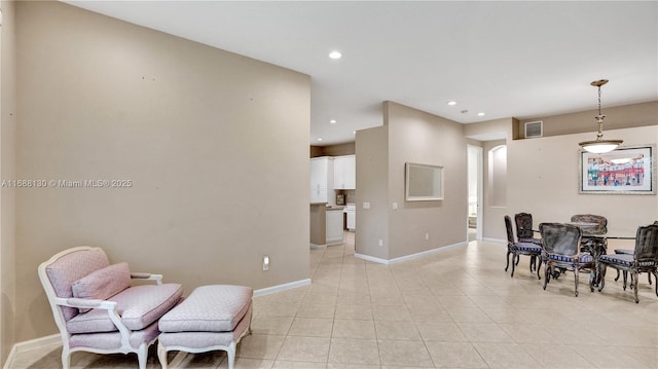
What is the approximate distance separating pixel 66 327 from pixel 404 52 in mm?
4119

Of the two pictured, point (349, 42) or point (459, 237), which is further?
point (459, 237)

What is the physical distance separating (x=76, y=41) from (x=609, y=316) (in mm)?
6068

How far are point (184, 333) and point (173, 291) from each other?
19.4 inches

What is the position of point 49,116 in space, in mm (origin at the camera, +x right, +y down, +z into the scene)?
(-2433, -591, 2537)

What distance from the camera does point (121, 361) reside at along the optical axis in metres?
2.34

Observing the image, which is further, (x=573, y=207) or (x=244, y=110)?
(x=573, y=207)

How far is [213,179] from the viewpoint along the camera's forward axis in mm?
3385

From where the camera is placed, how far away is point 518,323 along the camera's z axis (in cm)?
302

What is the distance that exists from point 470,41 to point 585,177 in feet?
15.0

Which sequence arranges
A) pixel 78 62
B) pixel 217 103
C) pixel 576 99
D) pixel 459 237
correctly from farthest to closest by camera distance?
1. pixel 459 237
2. pixel 576 99
3. pixel 217 103
4. pixel 78 62

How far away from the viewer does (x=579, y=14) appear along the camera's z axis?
273cm

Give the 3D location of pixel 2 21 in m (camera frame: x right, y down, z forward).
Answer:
(-2.39, -1.20, 2.13)

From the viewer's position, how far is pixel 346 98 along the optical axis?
5.32 meters

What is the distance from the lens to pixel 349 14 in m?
2.76

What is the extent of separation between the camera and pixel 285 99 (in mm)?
3996

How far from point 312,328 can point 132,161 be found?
2.44 metres

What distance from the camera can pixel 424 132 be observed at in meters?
6.16

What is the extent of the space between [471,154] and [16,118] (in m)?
9.38

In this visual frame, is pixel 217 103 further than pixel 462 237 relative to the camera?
No

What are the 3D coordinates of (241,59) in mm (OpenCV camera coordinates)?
(-1095, -1562, 3625)

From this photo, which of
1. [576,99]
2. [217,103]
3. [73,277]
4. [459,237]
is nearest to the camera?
[73,277]

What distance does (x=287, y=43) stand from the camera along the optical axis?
3.32 metres
